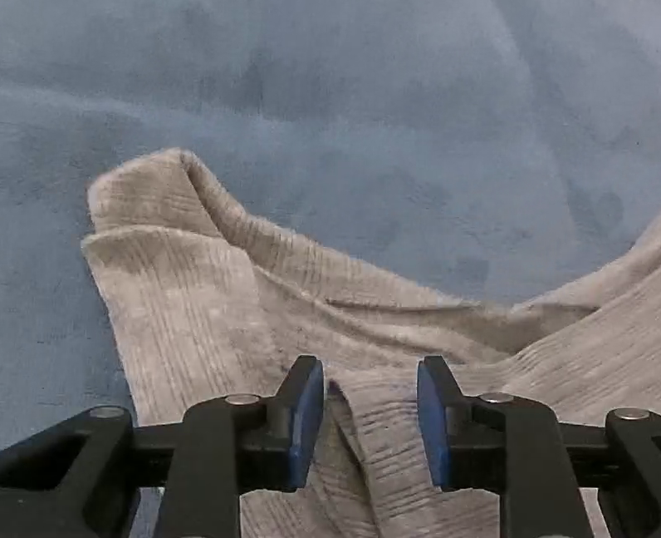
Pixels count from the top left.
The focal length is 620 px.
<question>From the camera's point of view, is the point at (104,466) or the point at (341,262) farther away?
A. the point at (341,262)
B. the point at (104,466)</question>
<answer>A</answer>
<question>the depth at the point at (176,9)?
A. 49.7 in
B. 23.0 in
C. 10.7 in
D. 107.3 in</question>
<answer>C</answer>
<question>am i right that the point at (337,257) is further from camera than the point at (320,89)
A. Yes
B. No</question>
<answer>B</answer>
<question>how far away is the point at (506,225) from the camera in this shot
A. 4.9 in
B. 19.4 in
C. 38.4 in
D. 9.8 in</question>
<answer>D</answer>
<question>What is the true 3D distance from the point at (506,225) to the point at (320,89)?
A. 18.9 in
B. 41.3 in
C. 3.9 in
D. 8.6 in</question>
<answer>C</answer>
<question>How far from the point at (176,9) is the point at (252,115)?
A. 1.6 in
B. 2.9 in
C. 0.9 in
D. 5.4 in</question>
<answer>B</answer>
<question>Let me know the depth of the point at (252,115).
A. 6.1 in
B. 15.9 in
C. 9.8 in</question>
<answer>C</answer>
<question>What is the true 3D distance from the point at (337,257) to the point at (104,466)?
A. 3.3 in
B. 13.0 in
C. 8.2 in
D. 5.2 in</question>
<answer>D</answer>
